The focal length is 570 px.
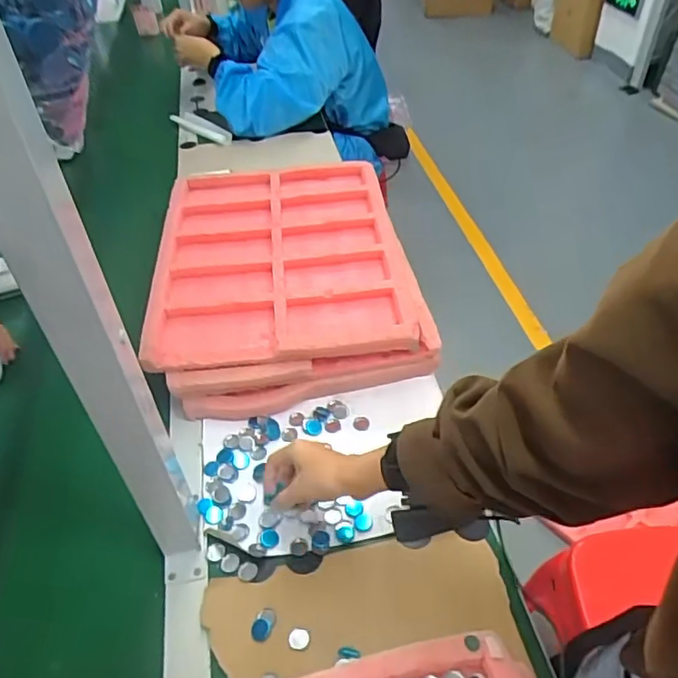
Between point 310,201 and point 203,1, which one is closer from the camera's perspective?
point 310,201

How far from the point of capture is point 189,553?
582 millimetres

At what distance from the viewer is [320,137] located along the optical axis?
4.271ft

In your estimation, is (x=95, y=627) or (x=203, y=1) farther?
(x=203, y=1)

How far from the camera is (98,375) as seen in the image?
392 millimetres

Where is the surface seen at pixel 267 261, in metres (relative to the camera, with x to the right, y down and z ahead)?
(-0.098, -0.106, 0.790)

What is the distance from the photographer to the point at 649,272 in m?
0.250

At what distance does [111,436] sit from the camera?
0.441 metres

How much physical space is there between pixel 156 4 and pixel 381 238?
1.859m

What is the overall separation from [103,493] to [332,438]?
258 mm

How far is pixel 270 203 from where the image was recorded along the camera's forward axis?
35.32 inches

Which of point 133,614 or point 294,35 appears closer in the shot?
point 133,614

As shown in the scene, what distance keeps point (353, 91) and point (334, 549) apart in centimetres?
115.4

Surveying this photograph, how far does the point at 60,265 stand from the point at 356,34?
4.025 ft

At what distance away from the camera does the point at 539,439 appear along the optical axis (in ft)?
1.172

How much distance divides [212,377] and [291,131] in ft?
2.628

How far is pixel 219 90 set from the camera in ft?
4.271

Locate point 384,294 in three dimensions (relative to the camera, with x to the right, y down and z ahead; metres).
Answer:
(0.058, -0.057, 0.733)

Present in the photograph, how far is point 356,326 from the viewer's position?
2.267 feet

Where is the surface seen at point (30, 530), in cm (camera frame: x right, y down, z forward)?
(-32.1, 20.0, 59.7)

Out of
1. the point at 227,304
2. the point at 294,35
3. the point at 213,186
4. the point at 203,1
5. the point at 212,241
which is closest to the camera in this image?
the point at 227,304

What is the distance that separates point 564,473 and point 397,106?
2.696 m

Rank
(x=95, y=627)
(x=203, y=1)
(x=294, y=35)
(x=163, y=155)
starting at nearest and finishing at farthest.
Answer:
(x=95, y=627) → (x=294, y=35) → (x=163, y=155) → (x=203, y=1)
